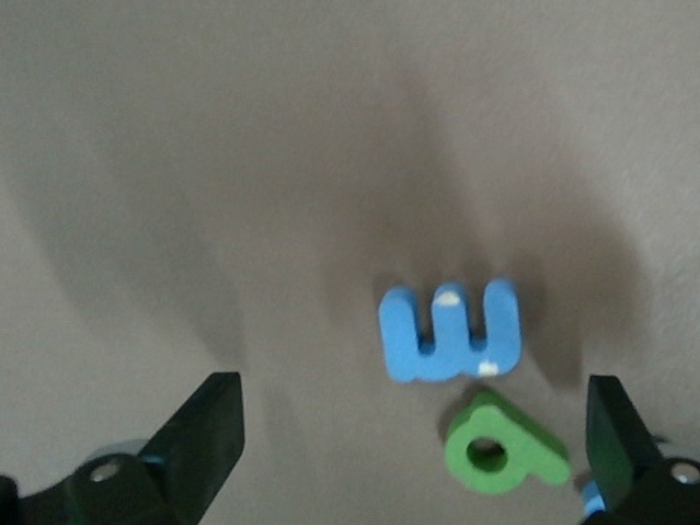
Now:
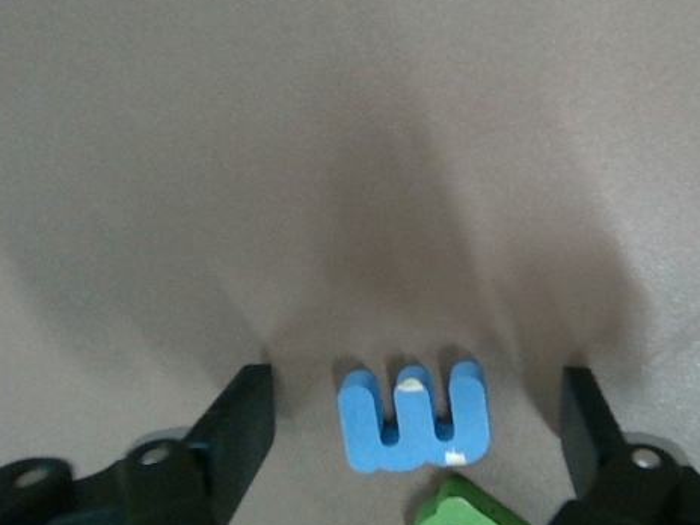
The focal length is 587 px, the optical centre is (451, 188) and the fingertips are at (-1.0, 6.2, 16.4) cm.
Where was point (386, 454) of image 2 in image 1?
[423, 365]
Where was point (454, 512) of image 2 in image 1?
[486, 419]
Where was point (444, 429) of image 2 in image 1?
[477, 342]
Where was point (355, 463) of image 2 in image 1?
[393, 373]
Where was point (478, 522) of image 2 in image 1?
[509, 430]
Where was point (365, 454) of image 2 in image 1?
[404, 365]
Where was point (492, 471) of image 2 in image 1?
[522, 384]
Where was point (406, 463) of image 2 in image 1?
[442, 373]
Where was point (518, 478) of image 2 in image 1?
[545, 392]
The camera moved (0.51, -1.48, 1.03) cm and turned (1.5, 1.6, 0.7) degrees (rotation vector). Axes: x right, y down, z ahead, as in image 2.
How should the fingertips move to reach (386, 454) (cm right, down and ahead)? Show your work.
Same point in image 1: (423, 365)
Lens distortion: small
Without the rotation = (423, 365) rotated by (-1.5, -1.6, -0.7) degrees = (409, 383)
Shift in y = 383 - 454 = -71 px
Pixels from centre = 383 - 188 = 195 px
Depth = (focal length * move down - pixels from centre * move ahead) / shift = (587 * (-1.48) - 195 * 1.03) / (-71) = (-868.76 - 200.85) / (-71) = -1069.61 / (-71) = 15.1 cm
Right of the camera = (x - centre x) * depth / focal length = (386 - 451) * 15.1 / 587 = -1.7 cm
Down from the camera = (y - centre y) * depth / focal length = (454 - 188) * 15.1 / 587 = 6.8 cm
Offset = (right, down, depth) - fingertips = (-1.7, 6.8, 15.1) - (-1.0, 6.2, 16.4) = (-0.7, 0.6, -1.3) cm
If I closed now, would that point be between the fingertips? yes
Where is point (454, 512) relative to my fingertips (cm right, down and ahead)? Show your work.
Same point in image 1: (486, 419)
Lens distortion: small
Without the rotation = (486, 419) rotated by (-1.5, -1.6, -0.7) degrees = (473, 436)
Shift in y = 436 - 512 = -76 px
Pixels from centre = 436 - 188 = 248 px
Depth = (focal length * move down - pixels from centre * move ahead) / shift = (587 * (-1.48) - 248 * 1.03) / (-76) = (-868.76 - 255.44) / (-76) = -1124.2 / (-76) = 14.8 cm
Right of the camera = (x - centre x) * depth / focal length = (454 - 451) * 14.8 / 587 = 0.1 cm
Down from the camera = (y - centre y) * depth / focal length = (512 - 188) * 14.8 / 587 = 8.2 cm
Offset = (right, down, depth) - fingertips = (0.1, 8.2, 14.8) - (-1.0, 6.2, 16.4) = (1.1, 2.0, -1.6) cm
If I closed now, would that point be between the fingertips? no
